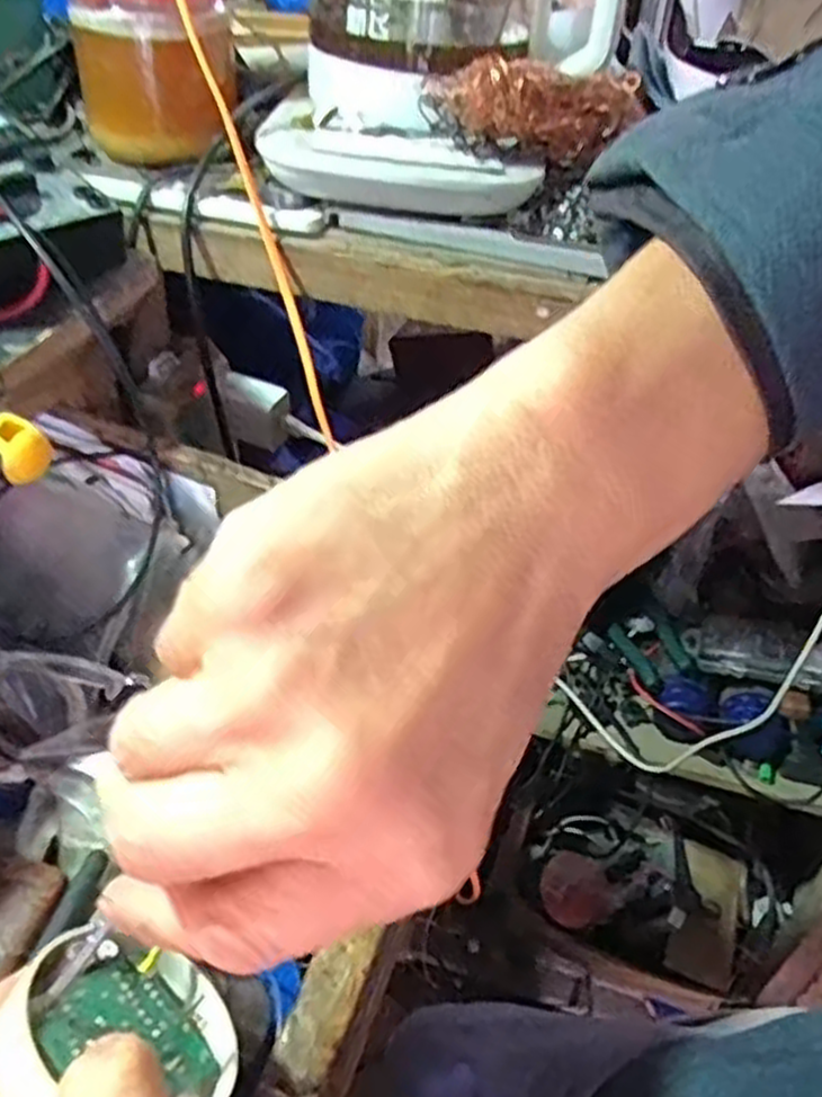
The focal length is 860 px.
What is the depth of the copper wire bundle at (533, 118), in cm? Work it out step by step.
Edges: (422, 88), (638, 121)
Real span ≈ 12.4 cm
Span in pixels = √((638 − 422)² + (121 − 88)²) = 219 px
Distance = focal length × real span ÷ span in pixels = 860 × 12.4 ÷ 219 = 48.7 cm
